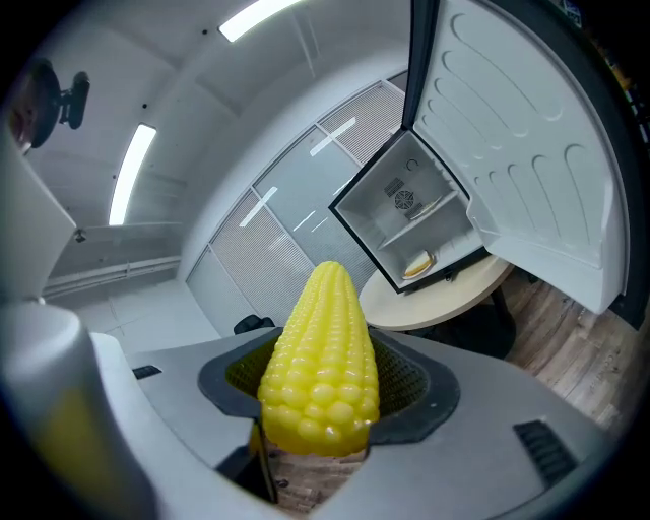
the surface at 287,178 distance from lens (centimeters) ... 164
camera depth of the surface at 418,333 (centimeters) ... 95
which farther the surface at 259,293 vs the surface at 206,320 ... surface at 206,320
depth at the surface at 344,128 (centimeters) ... 141
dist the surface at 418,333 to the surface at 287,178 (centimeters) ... 198
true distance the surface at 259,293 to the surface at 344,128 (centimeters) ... 227
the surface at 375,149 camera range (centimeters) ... 139
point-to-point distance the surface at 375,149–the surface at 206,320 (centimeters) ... 365
